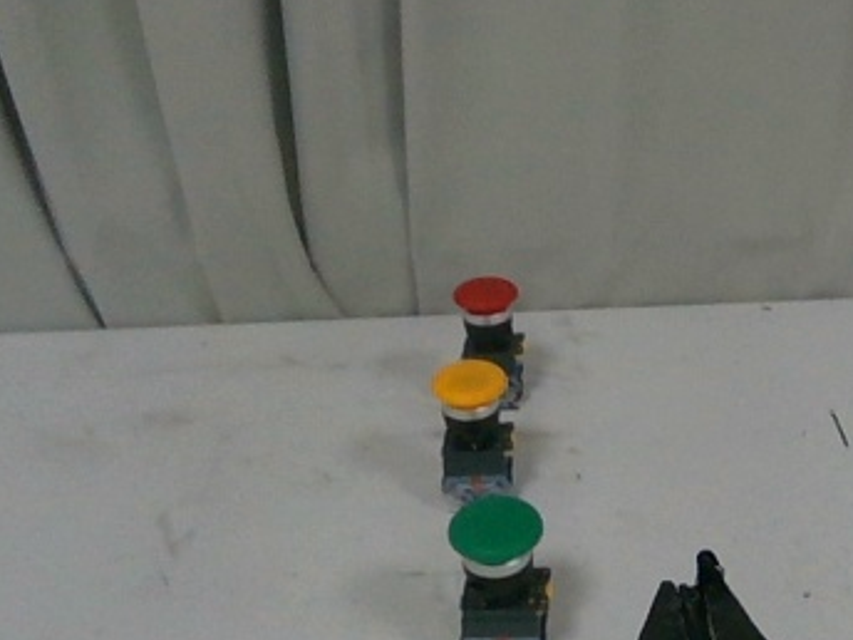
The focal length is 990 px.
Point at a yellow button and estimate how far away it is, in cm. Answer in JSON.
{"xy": [474, 380], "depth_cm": 48.9}
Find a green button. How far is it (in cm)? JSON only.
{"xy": [497, 529], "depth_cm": 39.2}
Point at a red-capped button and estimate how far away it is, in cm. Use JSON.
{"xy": [484, 293], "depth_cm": 57.2}
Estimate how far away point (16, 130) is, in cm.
61.7
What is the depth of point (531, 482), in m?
0.540
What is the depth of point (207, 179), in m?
0.621
